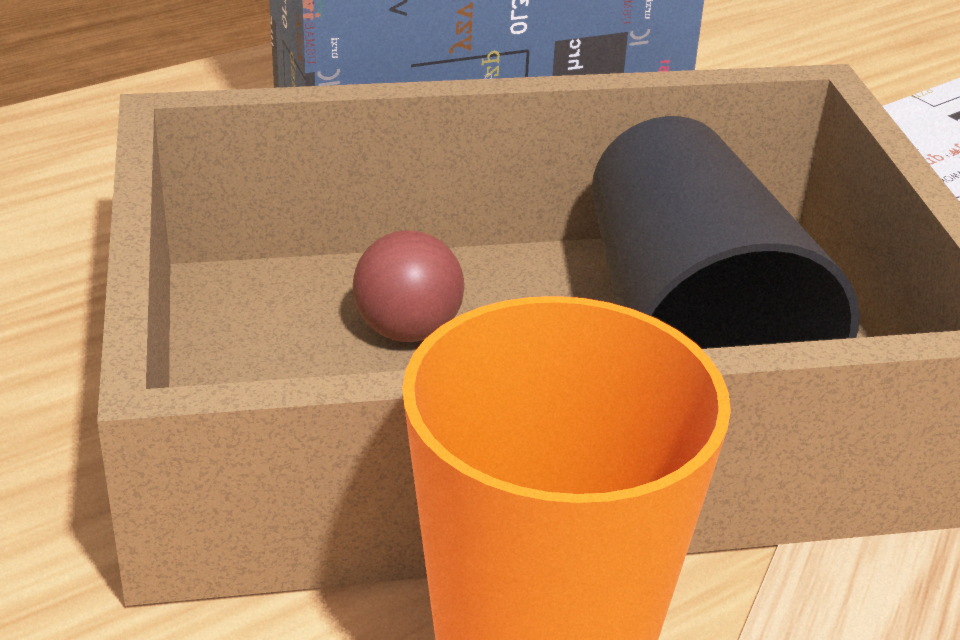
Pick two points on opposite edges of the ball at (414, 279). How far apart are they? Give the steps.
Physical size: about 4.2 cm
Opposite edges: (362, 317), (452, 252)
Size in pixels = sqrt((452 - 362)^2 + (317 - 252)^2) = 111 px
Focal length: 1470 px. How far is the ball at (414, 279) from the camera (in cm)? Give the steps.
Depth = focal length * physical size / size in pixels = 1470 * 4.2 / 111 = 55.6 cm
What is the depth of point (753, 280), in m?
0.573
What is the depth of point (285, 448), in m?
0.433
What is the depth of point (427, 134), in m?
0.593
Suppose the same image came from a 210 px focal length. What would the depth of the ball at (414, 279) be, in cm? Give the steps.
Depth = focal length * physical size / size in pixels = 210 * 4.2 / 111 = 7.9 cm
